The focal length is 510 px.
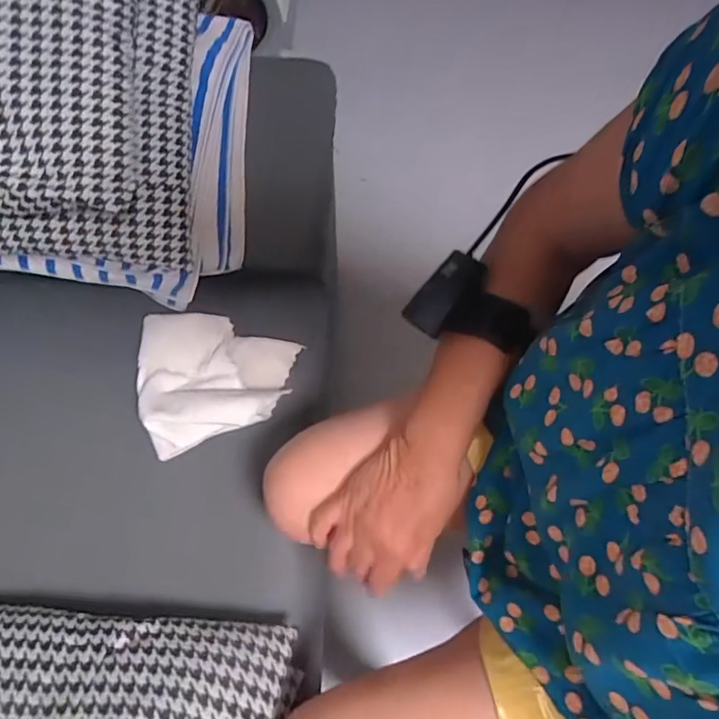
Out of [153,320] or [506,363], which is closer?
[506,363]

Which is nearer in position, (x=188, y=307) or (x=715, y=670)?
(x=715, y=670)

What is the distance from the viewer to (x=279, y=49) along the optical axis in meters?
1.102

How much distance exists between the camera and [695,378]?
0.237 meters

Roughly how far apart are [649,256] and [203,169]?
0.473m

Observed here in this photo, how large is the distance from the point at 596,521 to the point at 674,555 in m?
0.069

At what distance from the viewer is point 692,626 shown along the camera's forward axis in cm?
23.0

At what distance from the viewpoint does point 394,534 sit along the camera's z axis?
0.393m

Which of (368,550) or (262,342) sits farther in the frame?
(262,342)

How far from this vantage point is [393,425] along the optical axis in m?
0.437

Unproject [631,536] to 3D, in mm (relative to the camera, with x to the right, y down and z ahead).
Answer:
(152, 98, 284)

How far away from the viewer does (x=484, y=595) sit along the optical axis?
1.362 feet

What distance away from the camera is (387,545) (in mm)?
395

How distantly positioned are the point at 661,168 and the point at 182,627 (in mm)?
497

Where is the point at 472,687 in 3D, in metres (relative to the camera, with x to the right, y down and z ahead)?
(0.085, 0.246, 0.382)

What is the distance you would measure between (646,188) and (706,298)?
0.082 metres

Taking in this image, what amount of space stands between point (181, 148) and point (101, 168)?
98 millimetres

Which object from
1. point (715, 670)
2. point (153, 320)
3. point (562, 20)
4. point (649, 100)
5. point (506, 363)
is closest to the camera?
point (715, 670)

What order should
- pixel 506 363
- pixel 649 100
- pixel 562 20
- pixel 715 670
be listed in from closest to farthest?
pixel 715 670 < pixel 649 100 < pixel 506 363 < pixel 562 20

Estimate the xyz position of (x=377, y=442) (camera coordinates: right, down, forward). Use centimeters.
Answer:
(1.6, 7.1, 44.0)

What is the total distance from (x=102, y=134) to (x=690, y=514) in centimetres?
50.9

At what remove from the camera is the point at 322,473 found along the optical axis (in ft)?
1.485

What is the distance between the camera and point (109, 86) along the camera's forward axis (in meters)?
0.450
